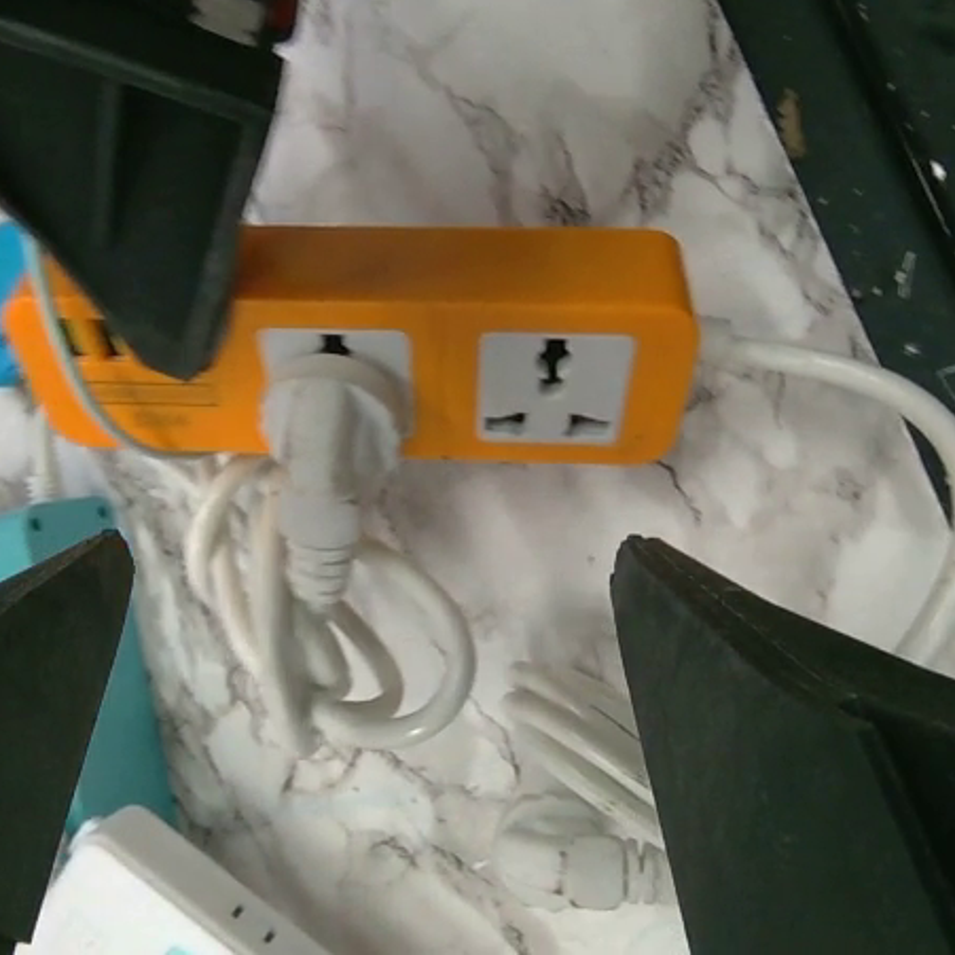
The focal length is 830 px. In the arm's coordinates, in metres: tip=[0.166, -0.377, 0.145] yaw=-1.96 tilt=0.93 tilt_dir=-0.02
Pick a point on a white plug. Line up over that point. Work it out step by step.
White plug: pixel (335, 416)
Spot straight below the gripper: (569, 501)
Error right in the image ~ -0.022 m
Error up in the image ~ 0.027 m
Image right, in the arm's axes = (cos(yaw), sin(yaw)) = (cos(-1.96), sin(-1.96)) = (-0.379, -0.925)
Image up, in the arm's axes = (-sin(yaw), cos(yaw)) = (0.925, -0.379)
Move = error right * image right + error up * image up = -0.022 * (-0.379, -0.925) + 0.027 * (0.925, -0.379) = (0.033, 0.010) m
Target = tip + move = (0.166, -0.377) + (0.033, 0.010) = (0.199, -0.367) m
Length of the move = sqrt(0.033**2 + 0.010**2) = 0.034 m
Lined up already (within 0.02 m)? 0.034 >= 0.02, so no
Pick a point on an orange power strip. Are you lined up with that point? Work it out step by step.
Orange power strip: pixel (447, 344)
Spot straight below the gripper: (569, 501)
Error right in the image ~ -0.001 m
Error up in the image ~ 0.042 m
Image right, in the arm's axes = (cos(yaw), sin(yaw)) = (cos(-1.96), sin(-1.96)) = (-0.379, -0.925)
Image up, in the arm's axes = (-sin(yaw), cos(yaw)) = (0.925, -0.379)
Move = error right * image right + error up * image up = -0.001 * (-0.379, -0.925) + 0.042 * (0.925, -0.379) = (0.039, -0.015) m
Target = tip + move = (0.166, -0.377) + (0.039, -0.015) = (0.205, -0.392) m
Length of the move = sqrt(0.039**2 + (-0.015)**2) = 0.042 m
Lined up (within 0.02 m)? 0.042 >= 0.02, so no
